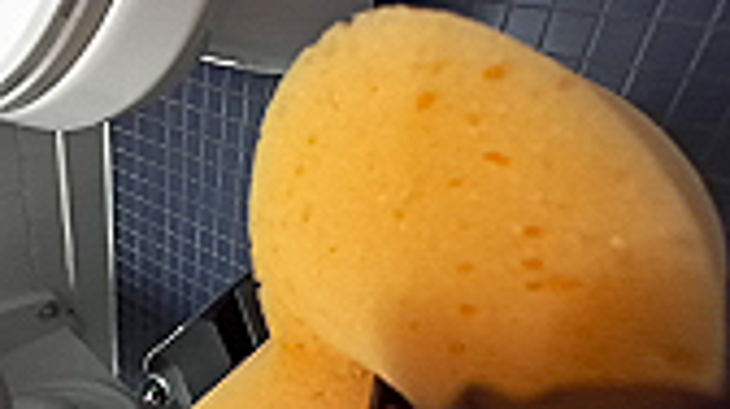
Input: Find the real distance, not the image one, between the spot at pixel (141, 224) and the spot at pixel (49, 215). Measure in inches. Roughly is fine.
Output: About 8 in
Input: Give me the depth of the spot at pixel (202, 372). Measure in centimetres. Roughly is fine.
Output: About 52 cm
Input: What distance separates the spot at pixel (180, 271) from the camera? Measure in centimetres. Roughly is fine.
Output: About 92 cm
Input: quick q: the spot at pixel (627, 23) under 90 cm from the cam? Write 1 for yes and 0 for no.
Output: 1
